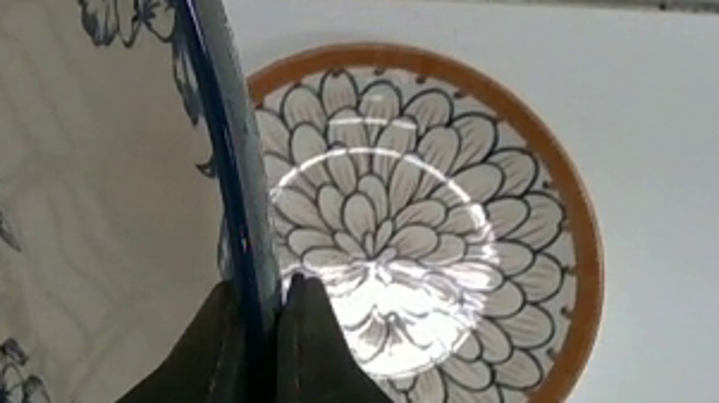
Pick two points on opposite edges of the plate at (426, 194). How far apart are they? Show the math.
True size: about 19.8 cm
Edges: (294, 58), (572, 386)
Apparent size = sqrt((572 - 294)^2 + (386 - 58)^2) = 430 px
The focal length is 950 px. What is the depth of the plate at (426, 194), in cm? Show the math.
Distance from the camera = focal length * true size / apparent size = 950 * 19.8 / 430 = 43.7 cm
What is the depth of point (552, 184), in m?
0.452
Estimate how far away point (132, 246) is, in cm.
18.7
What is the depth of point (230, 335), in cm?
11.4
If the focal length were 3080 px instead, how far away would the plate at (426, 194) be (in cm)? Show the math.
Distance from the camera = focal length * true size / apparent size = 3080 * 19.8 / 430 = 141.8 cm
